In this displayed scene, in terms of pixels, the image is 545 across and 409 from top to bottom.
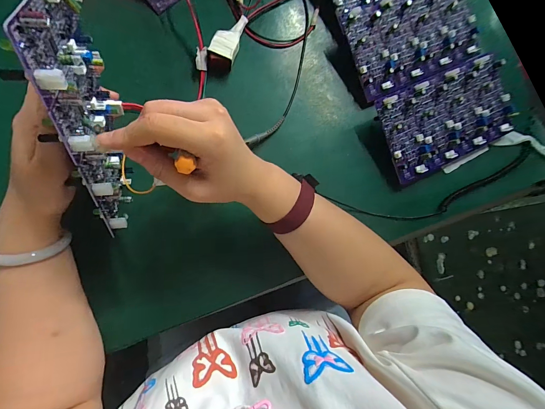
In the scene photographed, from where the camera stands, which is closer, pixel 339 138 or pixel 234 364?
pixel 234 364

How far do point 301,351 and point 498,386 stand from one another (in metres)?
0.139

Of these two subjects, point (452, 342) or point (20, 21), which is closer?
point (20, 21)

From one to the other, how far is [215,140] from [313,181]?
0.131m

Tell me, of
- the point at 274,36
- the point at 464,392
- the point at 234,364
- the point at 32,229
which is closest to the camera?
the point at 464,392

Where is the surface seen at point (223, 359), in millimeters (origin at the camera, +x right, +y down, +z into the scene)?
(-48, 150, 287)

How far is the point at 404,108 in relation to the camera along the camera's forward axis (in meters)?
0.373

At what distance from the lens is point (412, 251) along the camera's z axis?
0.679m

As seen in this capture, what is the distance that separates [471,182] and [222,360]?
0.392m

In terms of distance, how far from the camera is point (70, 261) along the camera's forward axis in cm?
29.5

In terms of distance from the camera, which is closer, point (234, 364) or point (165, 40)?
point (234, 364)

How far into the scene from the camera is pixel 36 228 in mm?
254

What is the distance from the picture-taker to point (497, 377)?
0.639ft

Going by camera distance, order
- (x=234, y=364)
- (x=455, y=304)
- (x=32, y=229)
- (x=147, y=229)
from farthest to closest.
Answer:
(x=455, y=304) → (x=147, y=229) → (x=234, y=364) → (x=32, y=229)

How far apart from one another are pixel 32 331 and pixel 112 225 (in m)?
0.116

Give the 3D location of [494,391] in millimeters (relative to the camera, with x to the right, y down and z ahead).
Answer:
(144, 122, 193)

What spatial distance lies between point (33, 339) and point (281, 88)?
14.82 inches

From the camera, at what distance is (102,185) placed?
0.244 meters

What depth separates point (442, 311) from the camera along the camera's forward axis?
0.876 feet

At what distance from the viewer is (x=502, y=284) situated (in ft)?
2.268

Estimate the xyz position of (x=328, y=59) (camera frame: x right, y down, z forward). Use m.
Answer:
(0.076, -0.199, 0.405)

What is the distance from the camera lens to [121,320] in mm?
336

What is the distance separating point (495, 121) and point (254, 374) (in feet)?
1.453
